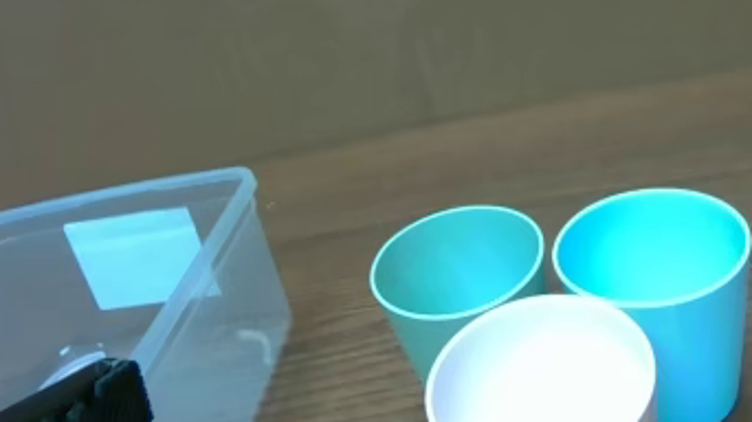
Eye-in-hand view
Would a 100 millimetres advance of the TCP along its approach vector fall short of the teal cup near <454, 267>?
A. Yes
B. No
A.
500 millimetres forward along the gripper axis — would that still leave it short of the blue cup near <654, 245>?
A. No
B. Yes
A.
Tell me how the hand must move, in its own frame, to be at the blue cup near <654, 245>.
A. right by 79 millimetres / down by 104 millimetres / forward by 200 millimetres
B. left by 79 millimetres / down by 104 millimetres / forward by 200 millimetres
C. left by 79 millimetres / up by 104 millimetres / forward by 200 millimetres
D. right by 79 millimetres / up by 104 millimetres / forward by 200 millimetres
A.
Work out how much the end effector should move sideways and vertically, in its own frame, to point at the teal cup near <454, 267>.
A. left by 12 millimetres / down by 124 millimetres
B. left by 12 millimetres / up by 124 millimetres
A.
